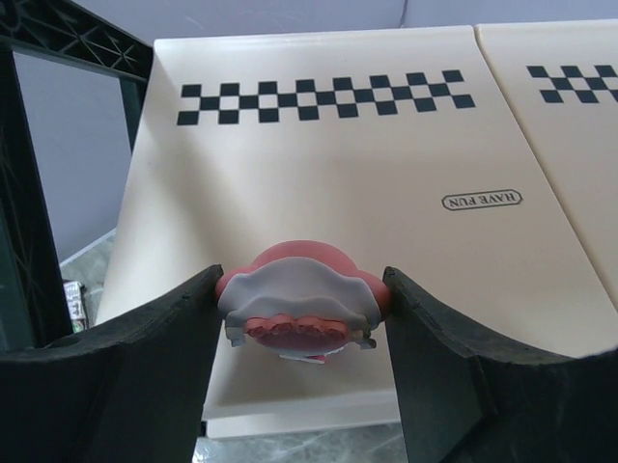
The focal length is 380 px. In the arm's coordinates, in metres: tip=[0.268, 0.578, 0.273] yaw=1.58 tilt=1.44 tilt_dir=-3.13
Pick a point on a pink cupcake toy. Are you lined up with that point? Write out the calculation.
Pink cupcake toy: pixel (301, 302)
Going straight down, the gripper lands at: (302, 276)
Offset right in the image ~ 0.003 m
Offset up in the image ~ -0.025 m
Image right, in the arm's axes = (cos(yaw), sin(yaw)) = (cos(1.58), sin(1.58)) = (-0.009, 1.000)
Image up, in the arm's axes = (-sin(yaw), cos(yaw)) = (-1.000, -0.009)
Move = offset right * image right + offset up * image up = 0.003 * (-0.009, 1.000) + (-0.025) * (-1.000, -0.009) = (0.025, 0.003) m
Goal = tip + move = (0.268, 0.578) + (0.025, 0.003) = (0.293, 0.581) m
Distance to move = sqrt(0.025**2 + 0.003**2) = 0.025 m
Lined up (within 0.02 m)? 0.025 >= 0.02, so no
